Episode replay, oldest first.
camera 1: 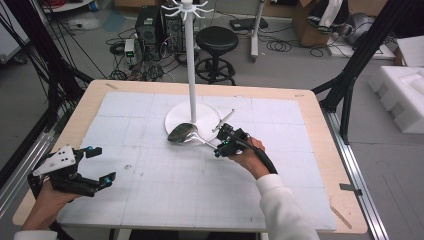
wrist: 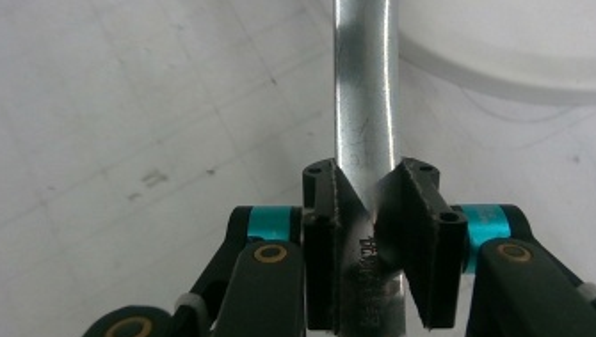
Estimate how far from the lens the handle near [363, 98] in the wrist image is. 9.6 cm
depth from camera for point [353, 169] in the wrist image 9.5 cm
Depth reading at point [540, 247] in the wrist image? 7.1 cm
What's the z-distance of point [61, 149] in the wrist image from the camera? 15.0 cm
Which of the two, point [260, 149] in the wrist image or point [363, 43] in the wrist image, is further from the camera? Point [260, 149] in the wrist image
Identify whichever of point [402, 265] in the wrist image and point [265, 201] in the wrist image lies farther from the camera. Point [265, 201] in the wrist image
